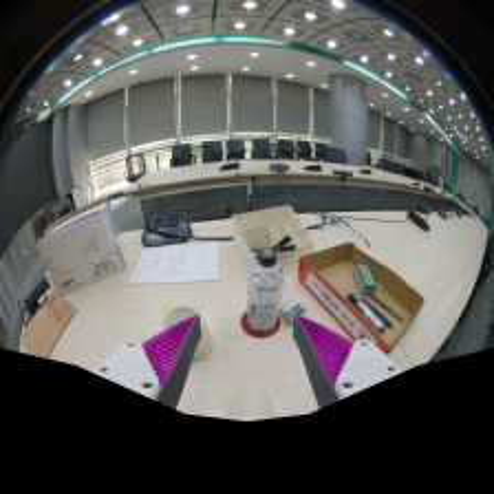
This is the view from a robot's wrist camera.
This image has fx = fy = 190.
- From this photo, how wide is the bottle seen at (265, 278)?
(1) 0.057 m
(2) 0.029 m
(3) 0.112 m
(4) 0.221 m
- (1) 0.057 m
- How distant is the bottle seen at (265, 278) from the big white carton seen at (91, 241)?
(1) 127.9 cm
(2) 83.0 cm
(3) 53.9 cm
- (3) 53.9 cm
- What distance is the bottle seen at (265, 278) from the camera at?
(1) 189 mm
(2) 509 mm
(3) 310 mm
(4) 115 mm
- (3) 310 mm
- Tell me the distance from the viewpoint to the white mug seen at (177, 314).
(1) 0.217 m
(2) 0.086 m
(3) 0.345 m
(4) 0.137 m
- (3) 0.345 m
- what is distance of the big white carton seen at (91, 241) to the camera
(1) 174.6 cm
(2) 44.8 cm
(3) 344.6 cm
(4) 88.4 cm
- (2) 44.8 cm
